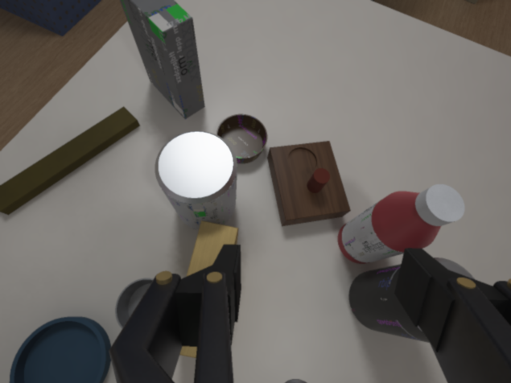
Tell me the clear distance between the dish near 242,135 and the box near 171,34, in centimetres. 5 cm
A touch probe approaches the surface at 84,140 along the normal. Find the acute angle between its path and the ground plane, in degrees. 90°
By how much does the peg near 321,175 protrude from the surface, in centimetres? 3 cm
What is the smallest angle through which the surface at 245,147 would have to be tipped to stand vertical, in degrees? 90°
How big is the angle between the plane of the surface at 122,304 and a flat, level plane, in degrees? 84°
